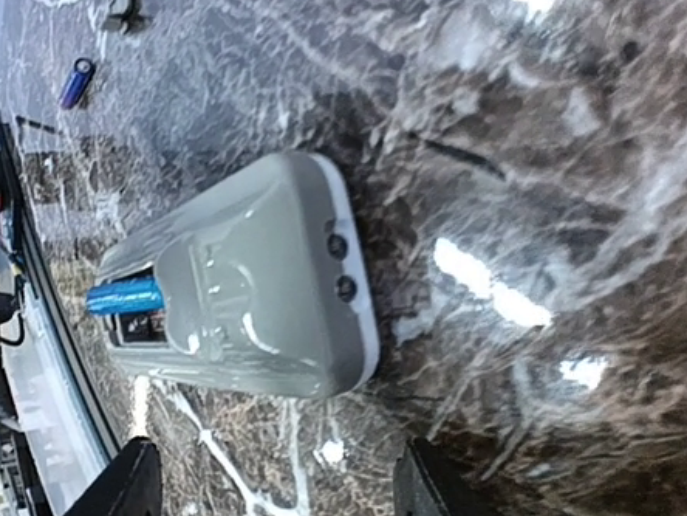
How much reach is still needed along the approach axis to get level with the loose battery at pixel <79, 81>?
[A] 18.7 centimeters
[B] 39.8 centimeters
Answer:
A
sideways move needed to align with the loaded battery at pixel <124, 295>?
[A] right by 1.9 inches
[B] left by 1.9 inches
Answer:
B
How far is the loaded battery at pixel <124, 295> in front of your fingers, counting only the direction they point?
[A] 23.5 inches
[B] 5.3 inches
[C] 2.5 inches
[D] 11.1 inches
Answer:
C
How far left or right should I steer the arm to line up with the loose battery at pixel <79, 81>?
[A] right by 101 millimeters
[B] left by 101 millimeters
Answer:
B
